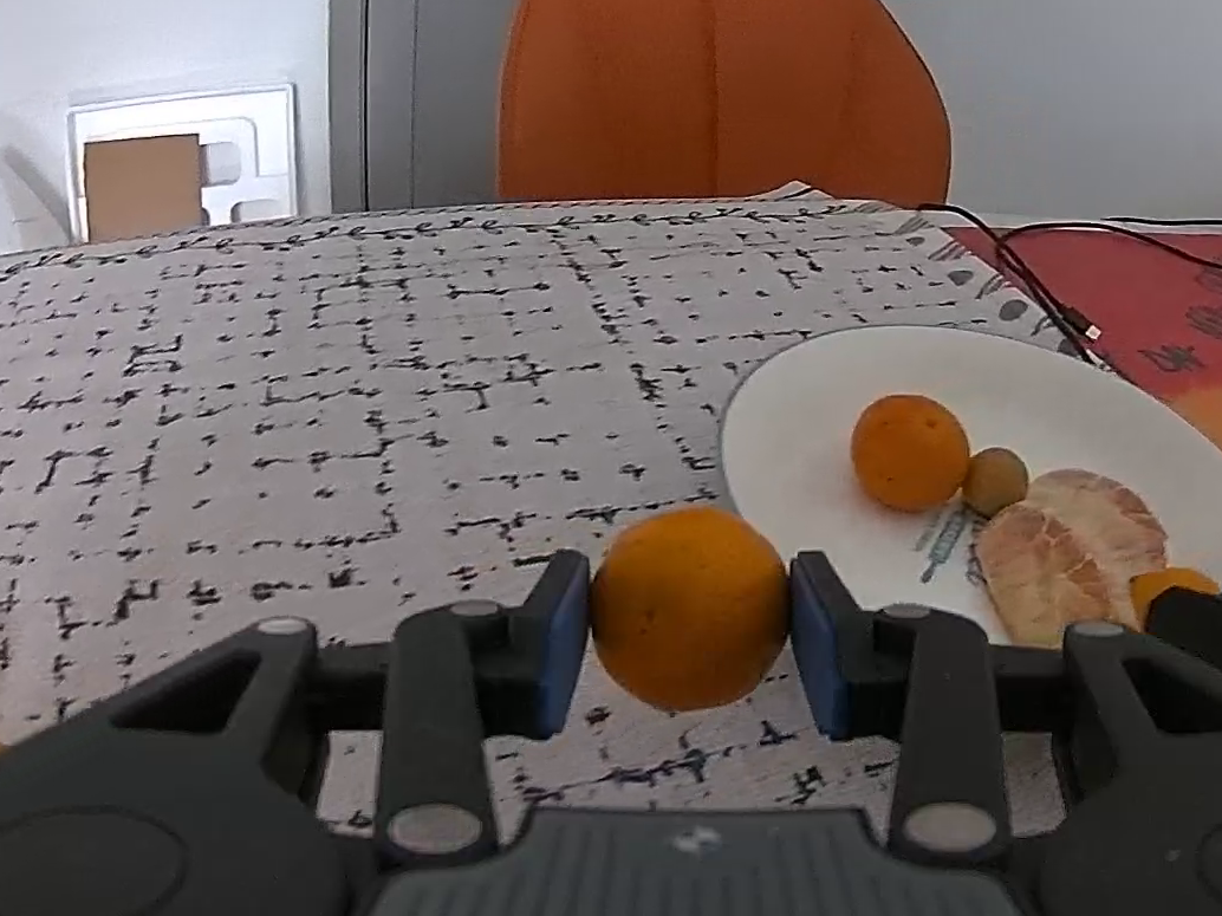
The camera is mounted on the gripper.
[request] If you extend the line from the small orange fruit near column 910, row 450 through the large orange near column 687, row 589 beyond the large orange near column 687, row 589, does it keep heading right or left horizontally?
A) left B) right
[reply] A
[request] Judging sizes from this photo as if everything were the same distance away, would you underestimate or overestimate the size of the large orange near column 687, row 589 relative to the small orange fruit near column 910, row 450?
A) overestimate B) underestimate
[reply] A
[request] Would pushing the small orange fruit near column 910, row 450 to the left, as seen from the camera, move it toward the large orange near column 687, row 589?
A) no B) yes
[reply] B
